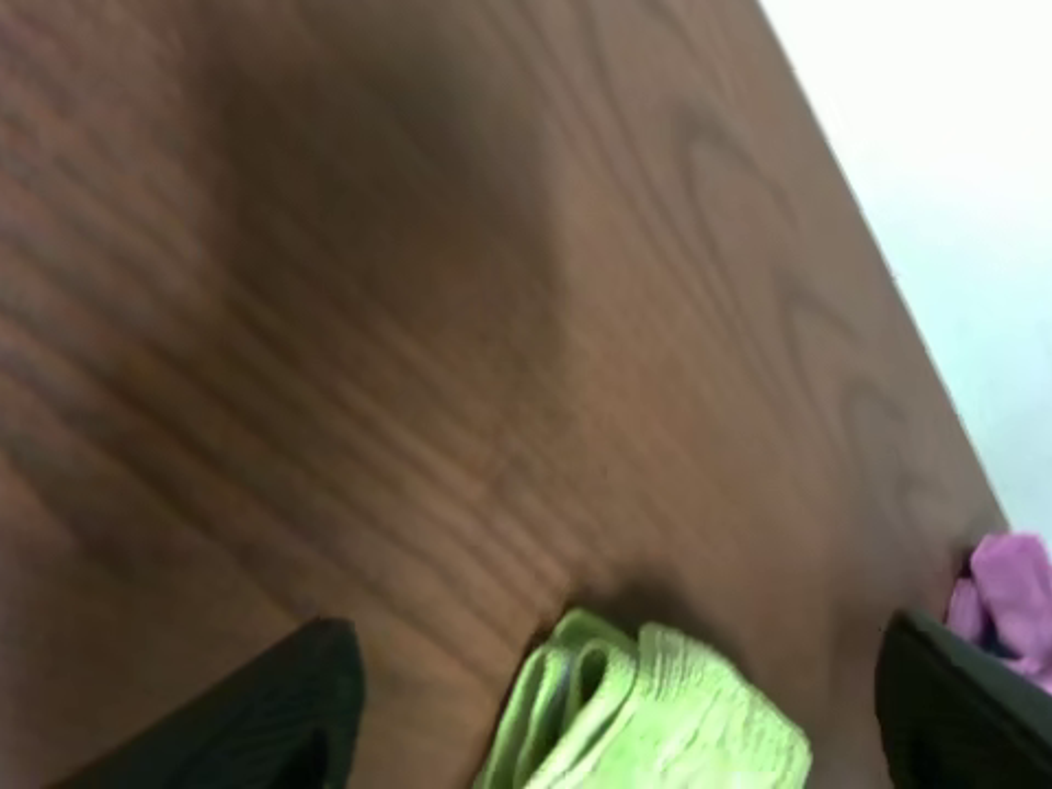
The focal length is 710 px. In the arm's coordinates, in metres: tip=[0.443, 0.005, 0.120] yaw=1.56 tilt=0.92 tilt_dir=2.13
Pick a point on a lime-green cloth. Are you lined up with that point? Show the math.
Lime-green cloth: at (632, 713)
Spot straight below the gripper: (229, 521)
Gap right in the picture ≈ 0.108 m
Gap up in the picture ≈ -0.072 m
Picture right, in the arm's axes = (cos(yaw), sin(yaw)) = (cos(1.56), sin(1.56)) = (0.011, 1.000)
Picture up, in the arm's axes = (-sin(yaw), cos(yaw)) = (-1.000, 0.011)
Move = gap right × picture right + gap up × picture up = 0.108 × (0.011, 1.000) + (-0.072) × (-1.000, 0.011) = (0.073, 0.107) m
Target = tip + move = (0.443, 0.005) + (0.073, 0.107) = (0.516, 0.112) m
Length of the move = √(0.073² + 0.107²) = 0.130 m
Lined up (within 0.02 m)? 0.130 ≥ 0.02, so no
